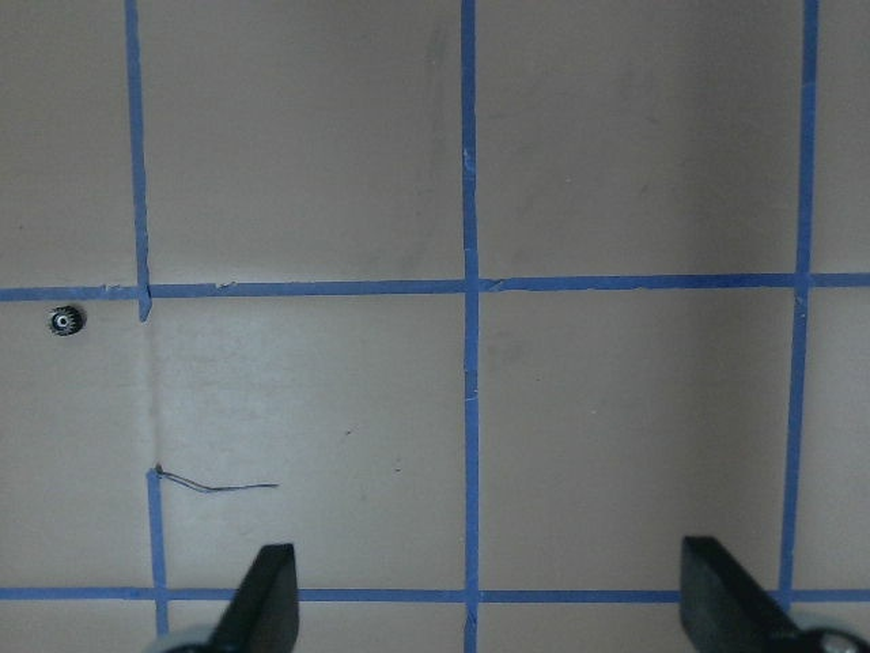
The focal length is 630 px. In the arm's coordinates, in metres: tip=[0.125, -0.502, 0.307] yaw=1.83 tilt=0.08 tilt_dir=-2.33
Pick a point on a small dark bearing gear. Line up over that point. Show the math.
Small dark bearing gear: at (68, 319)
Spot straight below the gripper: (473, 385)
Offset right in the image ≈ -0.303 m
Offset up in the image ≈ 0.055 m
Image right, in the arm's axes = (cos(yaw), sin(yaw)) = (cos(1.83), sin(1.83)) = (-0.256, 0.967)
Image up, in the arm's axes = (-sin(yaw), cos(yaw)) = (-0.967, -0.256)
Move = offset right × image right + offset up × image up = -0.303 × (-0.256, 0.967) + 0.055 × (-0.967, -0.256) = (0.024, -0.307) m
New position = tip + move = (0.125, -0.502) + (0.024, -0.307) = (0.149, -0.809) m
Length of the move = √(0.024² + (-0.307)²) = 0.308 m
Lined up before moving (within 0.02 m)? 0.308 ≥ 0.02, so no
